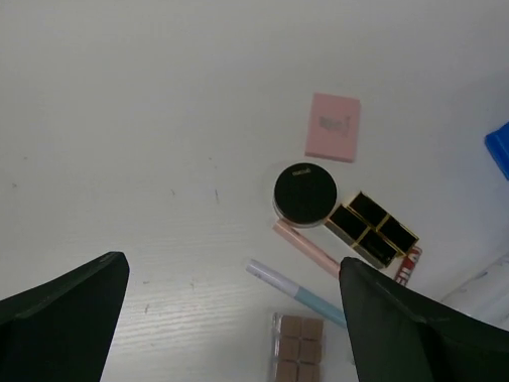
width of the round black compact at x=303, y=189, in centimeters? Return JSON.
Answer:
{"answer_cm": 6.1}
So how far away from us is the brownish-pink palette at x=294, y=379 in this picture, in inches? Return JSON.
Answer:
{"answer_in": 14.2}
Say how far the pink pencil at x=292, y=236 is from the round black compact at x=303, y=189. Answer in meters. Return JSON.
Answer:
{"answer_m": 0.048}
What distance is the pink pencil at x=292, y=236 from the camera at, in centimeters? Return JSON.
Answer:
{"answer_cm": 40.0}
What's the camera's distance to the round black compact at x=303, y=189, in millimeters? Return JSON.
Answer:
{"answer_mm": 391}
